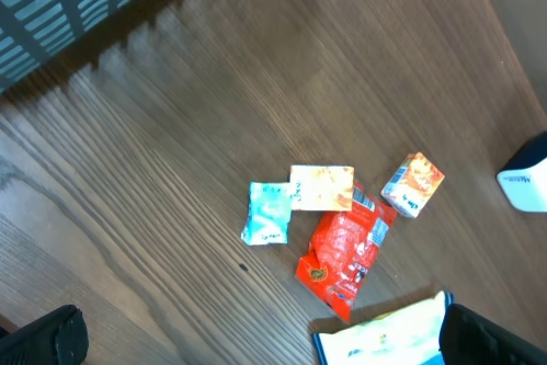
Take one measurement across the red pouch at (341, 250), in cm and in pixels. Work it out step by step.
True size ≈ 13.8 cm
Edges: (320, 298), (366, 197)
Size in pixels = √((366 − 320)² + (298 − 197)²) = 111 px
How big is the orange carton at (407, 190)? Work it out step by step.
True size ≈ 7.6 cm
Edges: (395, 208), (430, 162)
Size in pixels = √((430 − 395)² + (208 − 162)²) = 58 px
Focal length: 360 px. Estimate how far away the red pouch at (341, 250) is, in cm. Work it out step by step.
Distance = focal length × true size / size in pixels = 360 × 13.8 / 111 = 44.8 cm
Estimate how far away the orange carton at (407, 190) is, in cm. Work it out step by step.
Distance = focal length × true size / size in pixels = 360 × 7.6 / 58 = 47.2 cm
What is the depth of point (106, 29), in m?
0.35
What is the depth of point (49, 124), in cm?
34.8
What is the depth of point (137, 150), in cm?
37.8
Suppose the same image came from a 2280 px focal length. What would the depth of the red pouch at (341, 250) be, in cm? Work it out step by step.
Distance = focal length × true size / size in pixels = 2280 × 13.8 / 111 = 283.5 cm
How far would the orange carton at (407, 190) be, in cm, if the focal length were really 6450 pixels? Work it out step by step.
Distance = focal length × true size / size in pixels = 6450 × 7.6 / 58 = 845.2 cm
